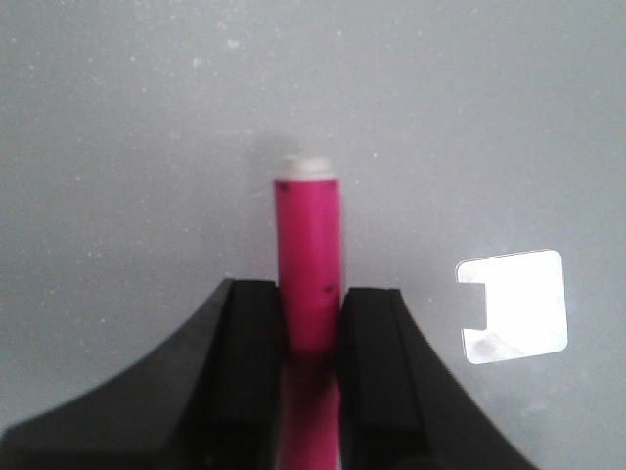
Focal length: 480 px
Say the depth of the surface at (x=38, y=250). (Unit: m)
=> 0.138 m
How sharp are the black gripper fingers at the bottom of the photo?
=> Blurry and out of focus
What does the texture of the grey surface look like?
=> The grey surface is covered in small pale specks.
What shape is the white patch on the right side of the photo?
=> It is roughly a rectangle with rounded corners and a notch cut into its left side.
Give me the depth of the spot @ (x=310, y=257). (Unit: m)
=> 0.104 m
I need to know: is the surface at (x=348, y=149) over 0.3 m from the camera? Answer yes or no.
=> No
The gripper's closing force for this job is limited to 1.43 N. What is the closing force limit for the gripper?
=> 1.43 N
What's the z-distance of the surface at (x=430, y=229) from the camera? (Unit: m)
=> 0.141 m
